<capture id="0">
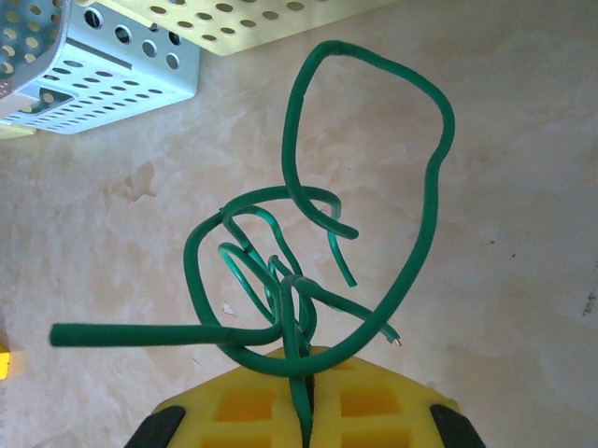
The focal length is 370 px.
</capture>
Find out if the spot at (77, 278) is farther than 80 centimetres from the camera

no

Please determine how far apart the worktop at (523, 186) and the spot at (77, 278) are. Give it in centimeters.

34.2 centimetres

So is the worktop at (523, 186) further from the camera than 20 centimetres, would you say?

no

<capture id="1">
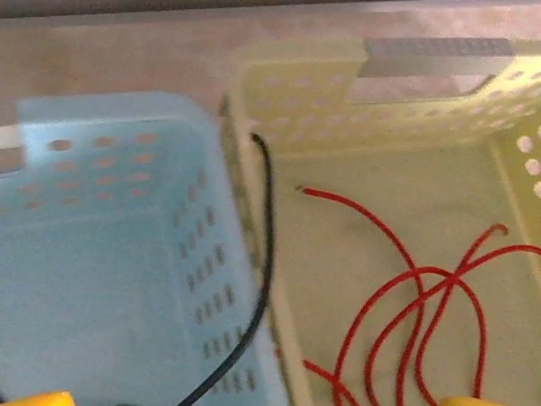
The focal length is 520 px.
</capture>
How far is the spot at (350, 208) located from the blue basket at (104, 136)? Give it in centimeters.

15.1 centimetres

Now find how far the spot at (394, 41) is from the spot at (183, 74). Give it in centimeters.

11.9 centimetres

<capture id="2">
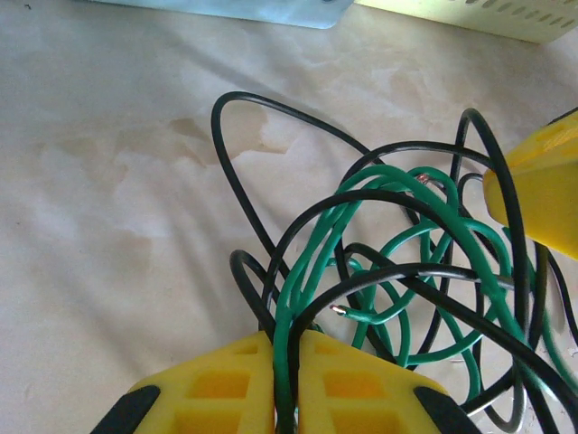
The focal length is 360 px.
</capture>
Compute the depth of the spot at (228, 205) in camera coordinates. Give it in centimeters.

13.1 centimetres

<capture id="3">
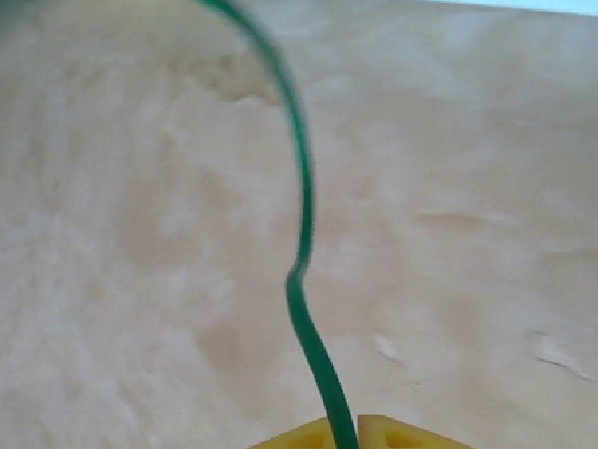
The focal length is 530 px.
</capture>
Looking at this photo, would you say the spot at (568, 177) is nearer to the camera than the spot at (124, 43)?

yes

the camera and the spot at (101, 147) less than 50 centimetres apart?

yes

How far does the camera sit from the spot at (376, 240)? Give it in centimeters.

17.9 centimetres

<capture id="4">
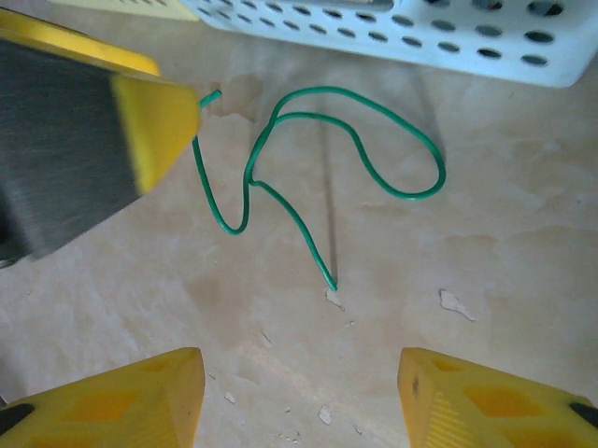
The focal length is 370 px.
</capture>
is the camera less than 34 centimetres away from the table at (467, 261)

yes

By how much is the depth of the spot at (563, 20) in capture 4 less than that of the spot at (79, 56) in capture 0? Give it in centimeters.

7.9 centimetres

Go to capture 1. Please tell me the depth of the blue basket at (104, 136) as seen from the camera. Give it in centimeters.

18.2 centimetres

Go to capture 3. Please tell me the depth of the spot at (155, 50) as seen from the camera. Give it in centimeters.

27.3 centimetres

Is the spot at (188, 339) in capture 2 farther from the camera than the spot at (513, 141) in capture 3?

no

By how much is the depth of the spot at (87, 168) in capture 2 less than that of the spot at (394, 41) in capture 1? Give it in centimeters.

11.5 centimetres

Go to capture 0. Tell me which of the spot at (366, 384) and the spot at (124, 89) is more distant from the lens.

the spot at (124, 89)

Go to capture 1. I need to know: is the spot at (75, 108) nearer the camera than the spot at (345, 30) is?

yes

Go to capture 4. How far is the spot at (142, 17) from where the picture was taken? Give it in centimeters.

26.2 centimetres

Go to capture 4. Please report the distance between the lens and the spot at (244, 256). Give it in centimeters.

19.9 centimetres

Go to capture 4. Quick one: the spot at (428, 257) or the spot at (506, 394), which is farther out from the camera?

the spot at (428, 257)

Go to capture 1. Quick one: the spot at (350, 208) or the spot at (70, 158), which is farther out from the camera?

the spot at (350, 208)

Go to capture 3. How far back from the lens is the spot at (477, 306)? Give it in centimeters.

15.3 centimetres

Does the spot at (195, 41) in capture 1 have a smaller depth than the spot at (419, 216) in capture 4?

no

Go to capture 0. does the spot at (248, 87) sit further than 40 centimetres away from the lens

no

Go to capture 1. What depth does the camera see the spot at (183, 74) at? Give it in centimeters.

29.1 centimetres

